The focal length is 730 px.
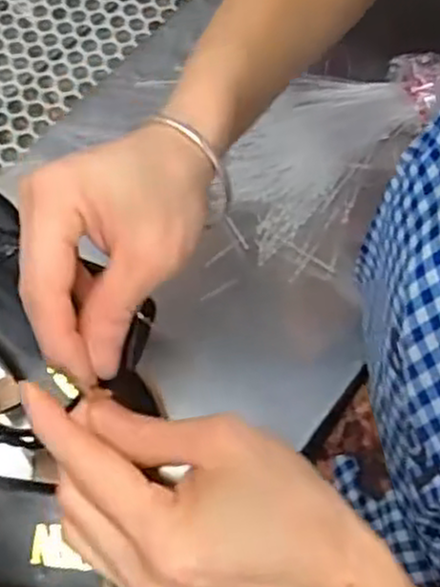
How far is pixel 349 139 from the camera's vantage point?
459mm

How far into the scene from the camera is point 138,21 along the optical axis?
1.776ft

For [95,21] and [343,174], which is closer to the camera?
[343,174]

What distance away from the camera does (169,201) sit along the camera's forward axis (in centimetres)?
28.8

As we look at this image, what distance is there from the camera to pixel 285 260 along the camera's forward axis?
1.474ft

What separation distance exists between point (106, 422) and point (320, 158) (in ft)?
0.779

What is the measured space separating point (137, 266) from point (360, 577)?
13.6 cm

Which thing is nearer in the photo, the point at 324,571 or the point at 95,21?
the point at 324,571

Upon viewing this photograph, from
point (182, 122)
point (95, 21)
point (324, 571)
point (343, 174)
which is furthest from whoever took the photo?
point (95, 21)

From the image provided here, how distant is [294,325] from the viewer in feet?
1.497

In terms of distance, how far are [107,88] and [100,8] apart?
10.3cm

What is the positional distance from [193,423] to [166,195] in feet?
0.289

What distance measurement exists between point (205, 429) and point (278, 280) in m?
0.185

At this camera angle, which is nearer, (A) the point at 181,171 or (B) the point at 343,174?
(A) the point at 181,171

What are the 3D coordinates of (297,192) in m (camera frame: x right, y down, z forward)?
(0.046, -0.062, 0.449)

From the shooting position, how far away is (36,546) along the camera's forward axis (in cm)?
35.1

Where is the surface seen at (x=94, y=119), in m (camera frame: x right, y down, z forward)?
(-0.084, -0.116, 0.472)

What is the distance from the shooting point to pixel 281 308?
1.500 ft

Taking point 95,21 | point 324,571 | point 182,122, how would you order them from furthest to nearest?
point 95,21 > point 182,122 > point 324,571

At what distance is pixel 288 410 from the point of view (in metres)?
0.443

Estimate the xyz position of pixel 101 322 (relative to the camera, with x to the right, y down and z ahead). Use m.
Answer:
(-0.047, 0.011, 0.286)

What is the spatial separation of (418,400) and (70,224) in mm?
138

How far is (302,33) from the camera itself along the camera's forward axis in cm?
37.1
